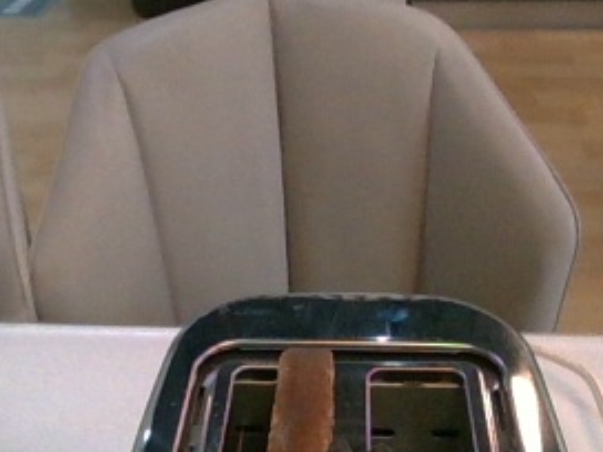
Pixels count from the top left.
What's the depth to the bread at pixel column 295, row 408 in cm?
I'd estimate 28.4 cm.
The surface at column 495, row 253 or the surface at column 169, row 415: which one is farther away from the camera?
The surface at column 495, row 253 lies farther out.
Is the surface at column 147, row 302 further away from the camera than the surface at column 238, row 404? Answer yes or no.
yes
How far does the surface at column 147, row 302 sit from the bread at pixel column 295, row 408 in cm?
Approximately 56.5 cm.
From the camera, how far is the surface at column 428, row 244 in cm?
The depth is 87.5 cm.
Depth reading at the surface at column 362, row 368 in cm?
34.4 cm or so.
Depth of the surface at column 107, row 346 from the viewer in cm?
That's 68.7 cm.
